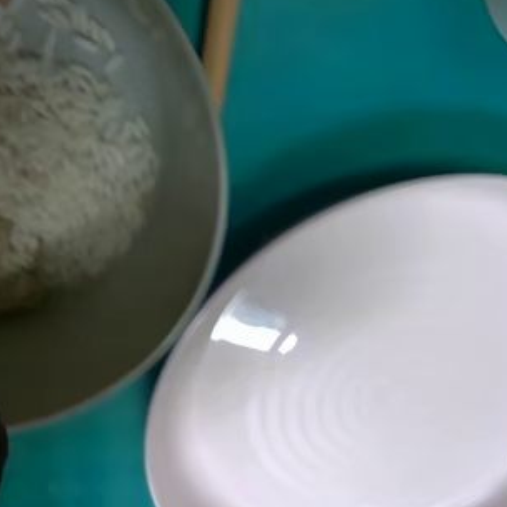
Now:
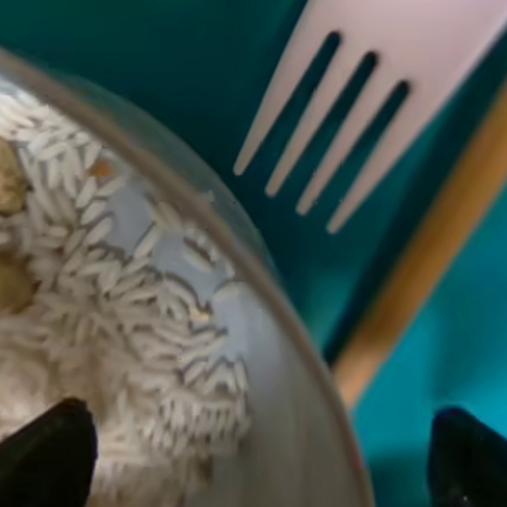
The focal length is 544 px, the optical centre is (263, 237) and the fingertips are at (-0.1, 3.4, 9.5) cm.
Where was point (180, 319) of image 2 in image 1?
[88, 91]
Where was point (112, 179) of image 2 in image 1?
[12, 1]
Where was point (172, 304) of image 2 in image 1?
[80, 81]
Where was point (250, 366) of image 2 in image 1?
[146, 115]
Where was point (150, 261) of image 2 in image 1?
[55, 54]
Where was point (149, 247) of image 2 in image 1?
[51, 44]
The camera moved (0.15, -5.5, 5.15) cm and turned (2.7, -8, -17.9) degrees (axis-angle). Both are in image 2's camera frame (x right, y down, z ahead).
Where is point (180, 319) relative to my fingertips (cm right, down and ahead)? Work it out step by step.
Same point in image 1: (88, 91)
Lens distortion: small
Corrected for the turn = (88, 91) rotated by (-2.7, 8, 17.9) degrees = (216, 88)
Shift in y = 88 − 319 = -231 px
Pixels from centre = 88 − 237 = -149 px
Depth = (focal length × move down − pixels from centre × move ahead) ÷ shift = (544 × (-5.5) − (-149) × 5.15) ÷ (-231) = (-2992 − (-767.35)) ÷ (-231) = -2224.65 ÷ (-231) = 9.6 cm
Right of the camera = (x − centre x) × depth ÷ focal length = (180 − 263) × 9.6 ÷ 544 = -1.5 cm
Down from the camera = (y − centre y) × depth ÷ focal length = (319 − 237) × 9.6 ÷ 544 = 1.4 cm
From the fingertips = (right, down, depth) − fingertips = (-1.5, 1.4, 9.6) − (-0.1, 3.4, 9.5) = (-1.4, -2.0, 0.1) cm
Would the fingertips close on that exact spot? maybe
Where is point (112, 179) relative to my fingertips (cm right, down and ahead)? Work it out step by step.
Same point in image 1: (12, 1)
Lens distortion: small
Corrected for the turn = (12, 1) rotated by (-2.7, 8, 17.9) degrees = (176, -10)
Shift in y = -10 − 179 = -189 px
Pixels from centre = -10 − 237 = -247 px
Depth = (focal length × move down − pixels from centre × move ahead) ÷ shift = (544 × (-5.5) − (-247) × 5.15) ÷ (-189) = (-2992 − (-1272.05)) ÷ (-189) = -1719.95 ÷ (-189) = 9.1 cm
Right of the camera = (x − centre x) × depth ÷ focal length = (112 − 263) × 9.1 ÷ 544 = -2.5 cm
Down from the camera = (y − centre y) × depth ÷ focal length = (179 − 237) × 9.1 ÷ 544 = -1.0 cm
From the fingertips = (right, down, depth) − fingertips = (-2.5, -1.0, 9.1) − (-0.1, 3.4, 9.5) = (-2.4, -4.4, -0.4) cm
Would the fingertips close on that exact spot? no
